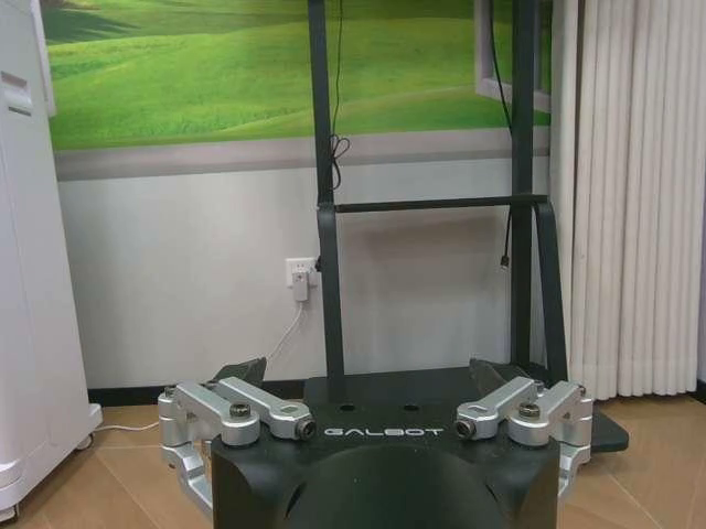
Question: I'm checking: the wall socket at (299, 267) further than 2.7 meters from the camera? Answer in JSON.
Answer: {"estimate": false}

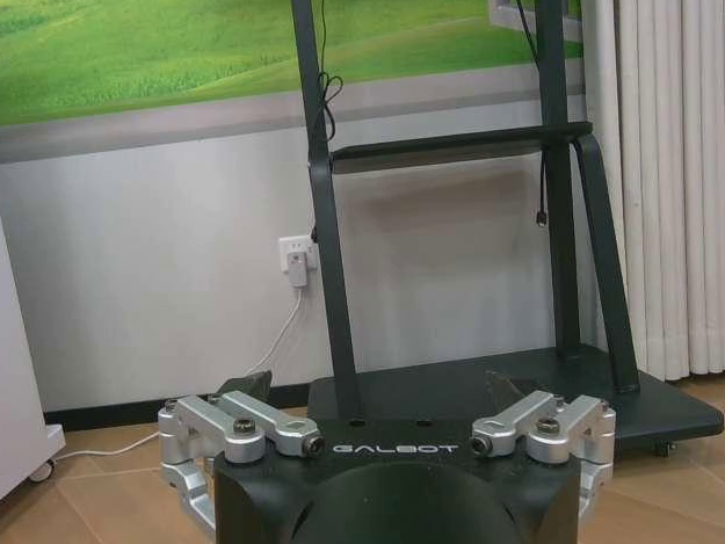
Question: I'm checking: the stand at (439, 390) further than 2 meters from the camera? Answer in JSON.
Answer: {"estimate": false}

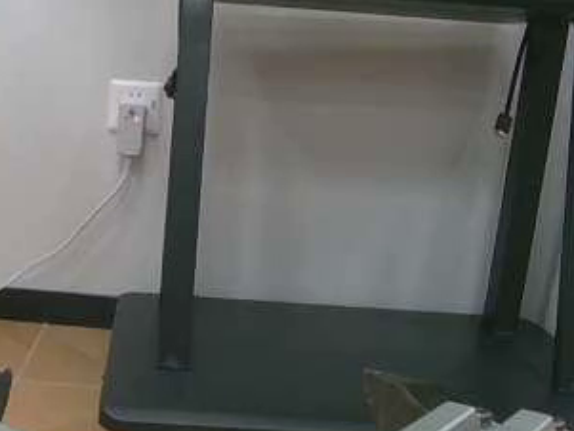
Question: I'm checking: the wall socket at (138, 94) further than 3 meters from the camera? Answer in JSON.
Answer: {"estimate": false}

